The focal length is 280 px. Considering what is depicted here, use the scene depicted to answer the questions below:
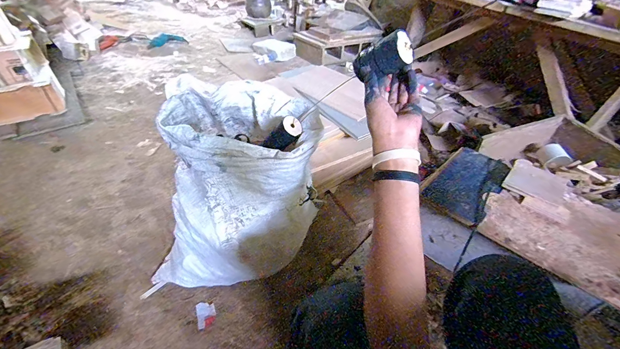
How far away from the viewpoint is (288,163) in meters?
0.554

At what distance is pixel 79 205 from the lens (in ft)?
2.825

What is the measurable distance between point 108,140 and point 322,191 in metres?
0.924

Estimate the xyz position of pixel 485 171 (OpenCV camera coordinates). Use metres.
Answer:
(0.540, -0.009, 0.860)

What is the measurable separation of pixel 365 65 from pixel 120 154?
1057 mm

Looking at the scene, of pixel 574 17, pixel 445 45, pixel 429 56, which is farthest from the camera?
pixel 429 56

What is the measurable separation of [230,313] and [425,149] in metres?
1.171

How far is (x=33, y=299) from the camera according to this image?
633 millimetres

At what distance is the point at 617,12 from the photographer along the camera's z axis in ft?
3.424

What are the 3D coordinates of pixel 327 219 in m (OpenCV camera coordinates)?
(0.064, 0.159, 0.999)

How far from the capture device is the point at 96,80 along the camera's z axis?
1441mm

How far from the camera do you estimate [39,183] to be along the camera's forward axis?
0.923 m

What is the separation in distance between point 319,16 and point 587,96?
156.2cm

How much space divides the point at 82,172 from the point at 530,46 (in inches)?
76.98

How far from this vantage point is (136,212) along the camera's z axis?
2.895ft

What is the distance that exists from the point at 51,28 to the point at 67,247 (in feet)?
4.704

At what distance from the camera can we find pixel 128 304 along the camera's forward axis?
69.6cm

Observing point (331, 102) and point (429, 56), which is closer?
point (331, 102)

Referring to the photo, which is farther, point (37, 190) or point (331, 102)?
point (331, 102)

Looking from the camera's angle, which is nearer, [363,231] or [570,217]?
[570,217]

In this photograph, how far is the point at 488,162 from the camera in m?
0.907

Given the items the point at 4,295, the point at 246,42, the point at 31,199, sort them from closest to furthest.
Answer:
the point at 4,295, the point at 31,199, the point at 246,42

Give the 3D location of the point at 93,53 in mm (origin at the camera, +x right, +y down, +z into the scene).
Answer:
(-1254, -703, 1628)
